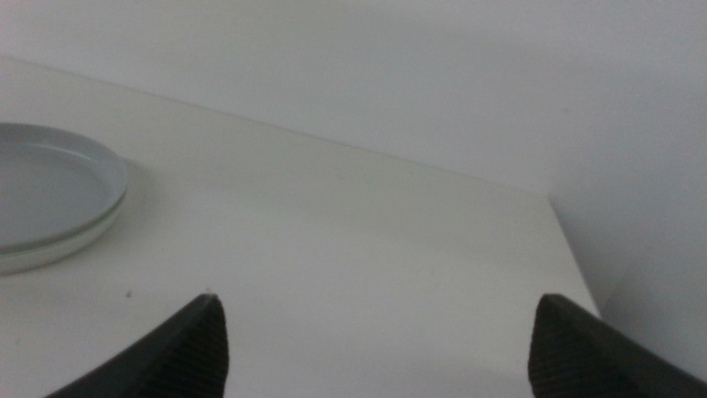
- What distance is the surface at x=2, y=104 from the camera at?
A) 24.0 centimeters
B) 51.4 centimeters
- B
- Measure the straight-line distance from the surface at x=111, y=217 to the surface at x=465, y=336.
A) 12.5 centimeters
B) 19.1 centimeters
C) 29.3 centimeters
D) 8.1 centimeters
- C
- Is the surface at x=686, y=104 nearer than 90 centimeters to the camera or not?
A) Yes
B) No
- A
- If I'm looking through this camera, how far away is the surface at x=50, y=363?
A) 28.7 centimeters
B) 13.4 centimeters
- A
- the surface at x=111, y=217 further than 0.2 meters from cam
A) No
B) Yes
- B
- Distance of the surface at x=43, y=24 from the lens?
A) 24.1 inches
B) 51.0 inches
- A
